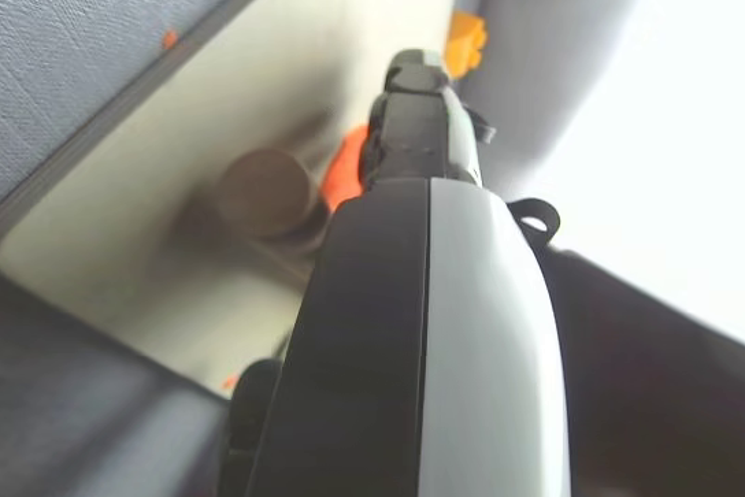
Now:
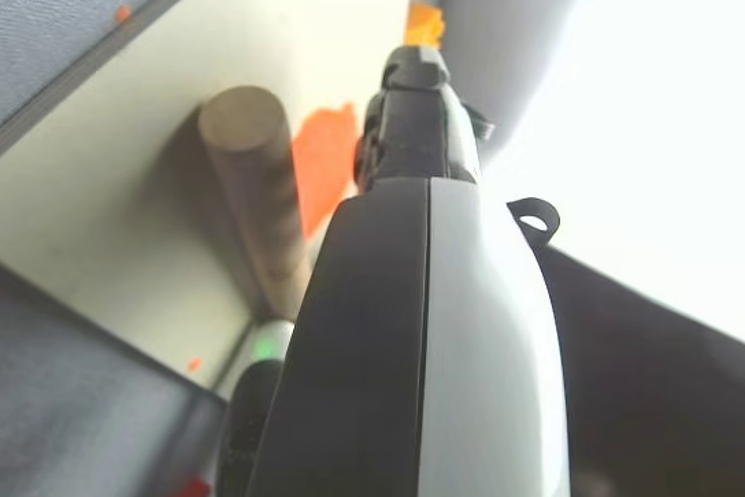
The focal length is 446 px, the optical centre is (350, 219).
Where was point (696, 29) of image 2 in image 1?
out of view
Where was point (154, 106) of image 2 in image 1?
[198, 132]
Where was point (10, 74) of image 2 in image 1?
[53, 107]
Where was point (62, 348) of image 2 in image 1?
[101, 373]
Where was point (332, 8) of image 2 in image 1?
[378, 21]
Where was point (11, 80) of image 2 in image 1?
[55, 113]
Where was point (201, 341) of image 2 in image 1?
[237, 359]
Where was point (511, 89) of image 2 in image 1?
[556, 96]
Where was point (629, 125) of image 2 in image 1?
[683, 135]
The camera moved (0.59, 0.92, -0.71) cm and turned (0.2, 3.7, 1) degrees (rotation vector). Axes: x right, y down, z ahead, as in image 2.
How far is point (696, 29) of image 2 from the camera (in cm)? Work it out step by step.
In image 1: out of view, so can't triangulate
Depth by eye ~ 28.5 cm
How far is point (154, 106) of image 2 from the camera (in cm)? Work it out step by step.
In image 1: (198, 132)
Lens distortion: small
Corrected for the turn = (198, 132) rotated by (-0.2, -3.7, -1) degrees = (164, 134)
Parallax in y = 134 - 106 = 28 px
Pixels from centre = 134 - 219 = -85 px
Depth = (focal length * move down - pixels from centre * move ahead) / parallax = (446 * 0.92 - (-85) * (-0.71)) / 28 = (410.32 - 60.35) / 28 = 349.97 / 28 = 12.5 cm
